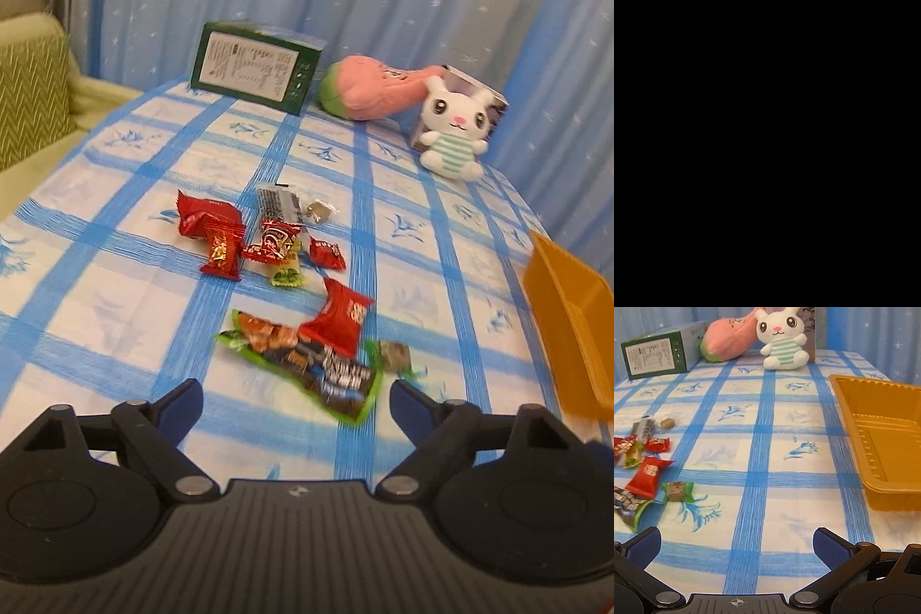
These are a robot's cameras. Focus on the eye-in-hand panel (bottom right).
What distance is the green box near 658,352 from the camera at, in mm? 571 mm.
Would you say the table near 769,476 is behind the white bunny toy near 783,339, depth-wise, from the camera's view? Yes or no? No.
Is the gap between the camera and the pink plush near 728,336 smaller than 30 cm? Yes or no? No.
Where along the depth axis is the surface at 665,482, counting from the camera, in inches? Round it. 11 in.
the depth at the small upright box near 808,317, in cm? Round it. 56 cm.
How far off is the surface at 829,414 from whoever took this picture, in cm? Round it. 41 cm.
